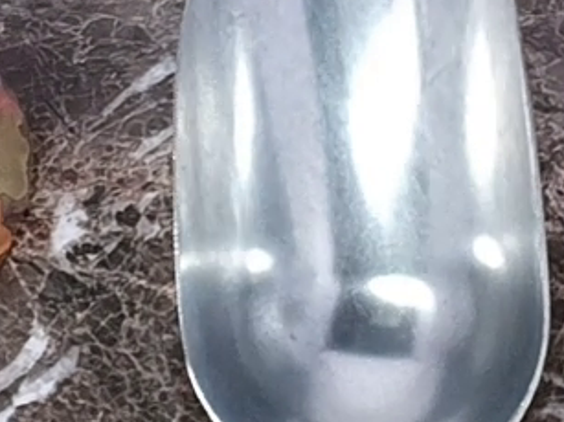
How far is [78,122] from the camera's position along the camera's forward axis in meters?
0.154

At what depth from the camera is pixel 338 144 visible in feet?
0.358

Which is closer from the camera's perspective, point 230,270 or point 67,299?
point 230,270

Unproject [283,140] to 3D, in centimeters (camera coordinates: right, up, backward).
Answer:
(0.0, 1.2, -11.1)

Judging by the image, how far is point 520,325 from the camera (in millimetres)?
100

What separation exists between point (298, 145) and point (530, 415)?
0.073 metres

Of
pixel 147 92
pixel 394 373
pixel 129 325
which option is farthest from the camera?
pixel 147 92

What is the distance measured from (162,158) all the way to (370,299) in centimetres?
6.7

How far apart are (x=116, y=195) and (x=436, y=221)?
0.252 feet

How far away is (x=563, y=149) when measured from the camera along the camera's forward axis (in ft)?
0.466

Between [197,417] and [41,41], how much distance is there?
11.1cm

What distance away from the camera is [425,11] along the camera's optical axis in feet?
0.358

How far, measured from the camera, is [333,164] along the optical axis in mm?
109

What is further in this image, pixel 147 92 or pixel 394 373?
pixel 147 92

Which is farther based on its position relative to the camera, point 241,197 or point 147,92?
point 147,92

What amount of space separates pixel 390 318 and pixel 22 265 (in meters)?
0.088

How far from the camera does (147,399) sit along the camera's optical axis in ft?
0.416

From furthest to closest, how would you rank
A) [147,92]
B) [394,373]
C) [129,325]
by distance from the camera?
1. [147,92]
2. [129,325]
3. [394,373]

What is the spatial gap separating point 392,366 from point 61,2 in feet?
0.456

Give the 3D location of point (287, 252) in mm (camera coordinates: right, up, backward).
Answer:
(1, -7, -109)

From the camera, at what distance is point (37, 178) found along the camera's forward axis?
0.489ft

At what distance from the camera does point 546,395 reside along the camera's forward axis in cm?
12.0

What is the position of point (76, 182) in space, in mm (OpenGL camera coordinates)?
(-50, 7, -148)
